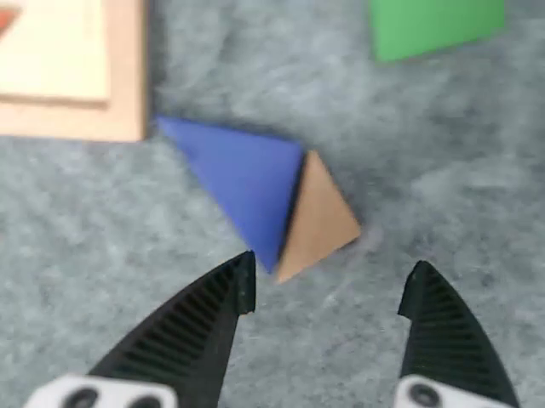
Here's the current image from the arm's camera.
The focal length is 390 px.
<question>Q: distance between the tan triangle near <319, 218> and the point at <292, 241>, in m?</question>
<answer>0.012</answer>
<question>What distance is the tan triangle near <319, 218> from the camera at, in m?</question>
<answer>0.130</answer>
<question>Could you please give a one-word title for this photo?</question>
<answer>Shapes</answer>
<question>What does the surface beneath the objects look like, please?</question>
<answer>Mottled grey</answer>
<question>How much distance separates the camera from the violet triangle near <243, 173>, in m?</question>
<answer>0.127</answer>
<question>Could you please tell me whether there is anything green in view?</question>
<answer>Yes, there is.</answer>
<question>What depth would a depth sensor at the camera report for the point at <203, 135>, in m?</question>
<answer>0.123</answer>
